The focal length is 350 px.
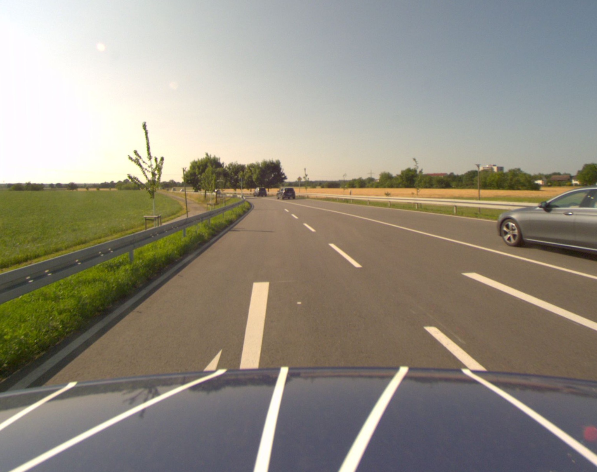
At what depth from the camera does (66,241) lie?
22.8 metres

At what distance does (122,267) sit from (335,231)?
8320mm

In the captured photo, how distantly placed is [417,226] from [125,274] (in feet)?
36.4

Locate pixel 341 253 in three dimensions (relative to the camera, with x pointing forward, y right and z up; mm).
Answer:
(9250, 1080, -417)

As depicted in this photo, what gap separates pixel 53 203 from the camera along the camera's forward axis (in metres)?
67.9

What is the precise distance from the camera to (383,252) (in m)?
9.18

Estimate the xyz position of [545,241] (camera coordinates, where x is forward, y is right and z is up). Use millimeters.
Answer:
(7731, 5168, -68)

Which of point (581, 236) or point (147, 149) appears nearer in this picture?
point (581, 236)

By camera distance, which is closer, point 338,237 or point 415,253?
point 415,253

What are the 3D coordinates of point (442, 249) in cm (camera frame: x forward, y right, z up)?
(934, 365, -32)

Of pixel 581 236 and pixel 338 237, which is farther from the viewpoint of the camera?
pixel 338 237

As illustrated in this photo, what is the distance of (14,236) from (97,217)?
12.0m

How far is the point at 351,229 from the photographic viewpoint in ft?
47.0

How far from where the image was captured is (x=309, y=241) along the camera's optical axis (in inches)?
446

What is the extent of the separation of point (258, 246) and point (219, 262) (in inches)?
87.6

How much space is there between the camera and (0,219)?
37338 millimetres

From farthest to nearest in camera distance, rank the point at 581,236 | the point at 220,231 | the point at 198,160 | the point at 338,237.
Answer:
the point at 198,160 > the point at 220,231 > the point at 338,237 > the point at 581,236

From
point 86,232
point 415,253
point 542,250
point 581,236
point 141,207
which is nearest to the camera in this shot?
point 581,236

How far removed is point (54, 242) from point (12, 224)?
14.3 meters

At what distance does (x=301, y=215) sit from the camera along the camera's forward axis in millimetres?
21266

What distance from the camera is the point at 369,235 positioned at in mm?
12450

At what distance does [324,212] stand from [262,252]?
46.8 feet

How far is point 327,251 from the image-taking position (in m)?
9.57
